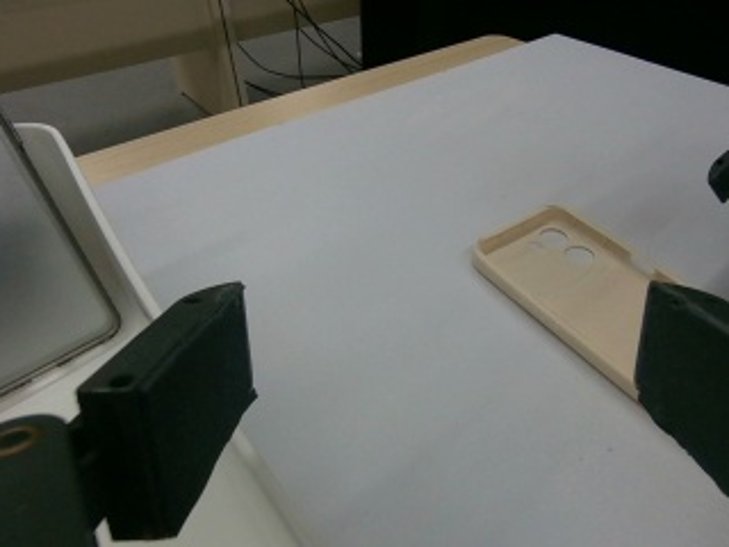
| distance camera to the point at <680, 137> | 40.2 cm |
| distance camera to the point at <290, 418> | 22.1 cm |
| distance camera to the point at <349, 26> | 191.6 cm |
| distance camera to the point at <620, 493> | 18.9 cm |
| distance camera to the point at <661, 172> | 36.7 cm |
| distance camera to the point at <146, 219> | 33.6 cm |
